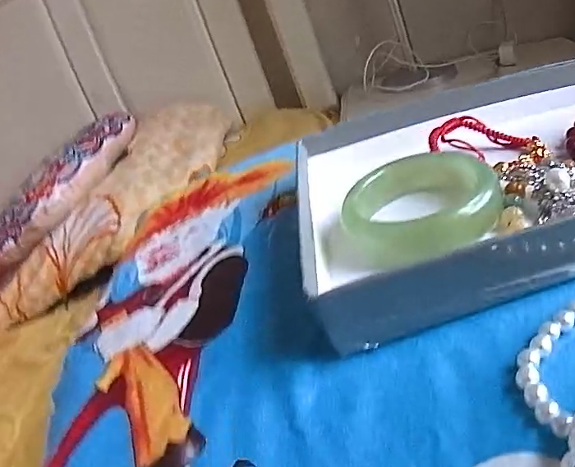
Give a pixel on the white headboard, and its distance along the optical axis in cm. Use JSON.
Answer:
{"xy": [34, 38], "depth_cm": 101.7}

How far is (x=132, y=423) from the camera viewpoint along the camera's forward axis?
0.697 feet

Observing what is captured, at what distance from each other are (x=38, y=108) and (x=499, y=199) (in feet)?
3.85

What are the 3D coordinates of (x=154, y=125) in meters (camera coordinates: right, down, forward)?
(-0.273, -0.223, 0.989)

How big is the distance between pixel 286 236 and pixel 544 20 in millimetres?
969

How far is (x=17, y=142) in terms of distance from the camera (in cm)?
114.9

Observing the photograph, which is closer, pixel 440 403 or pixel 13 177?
pixel 440 403

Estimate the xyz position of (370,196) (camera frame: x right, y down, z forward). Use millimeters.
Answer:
(42, -19, 259)

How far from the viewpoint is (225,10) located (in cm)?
97.8

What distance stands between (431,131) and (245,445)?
221mm

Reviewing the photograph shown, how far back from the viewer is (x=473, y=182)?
9.00 inches

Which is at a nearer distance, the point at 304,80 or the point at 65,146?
the point at 65,146

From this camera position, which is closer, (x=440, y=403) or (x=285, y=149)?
(x=440, y=403)

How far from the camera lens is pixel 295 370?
0.642 feet

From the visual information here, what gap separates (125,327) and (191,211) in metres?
0.12

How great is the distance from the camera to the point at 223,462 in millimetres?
173

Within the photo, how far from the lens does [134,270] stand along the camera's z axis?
0.34m

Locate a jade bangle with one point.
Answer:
[420, 200]

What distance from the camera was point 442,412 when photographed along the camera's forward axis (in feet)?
0.49
